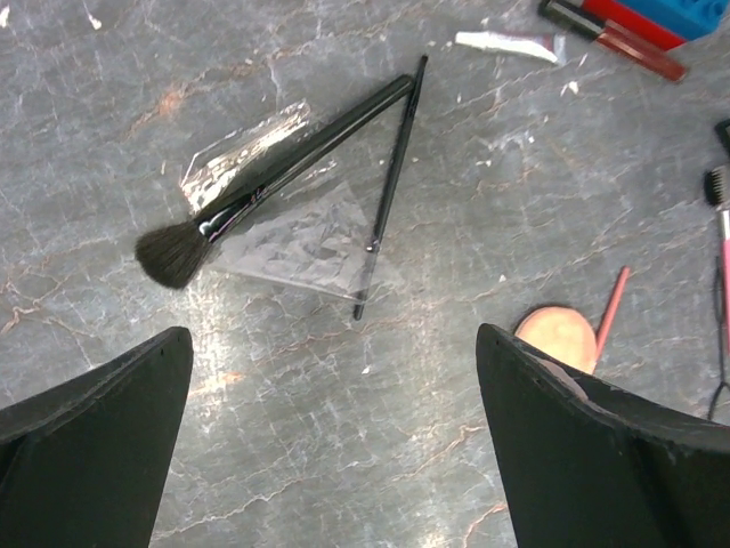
Sighting down the gripper, is the big black brush seen at (269, 183) within 0.032m of that line?
A. No
B. Yes
Answer: A
Sighting down the gripper, is the thin brush seen at (389, 183) within 0.03m of that line?
A. No
B. Yes
Answer: A
What distance along the pointing axis separates the jaws from the big black brush seen at (269, 183)?
A. 0.144m
B. 0.582m
C. 0.289m
Answer: A
Would moving the gripper 0.1m in its pointing direction leave it still before the thin brush seen at (389, 183)?
A. No
B. Yes
Answer: B
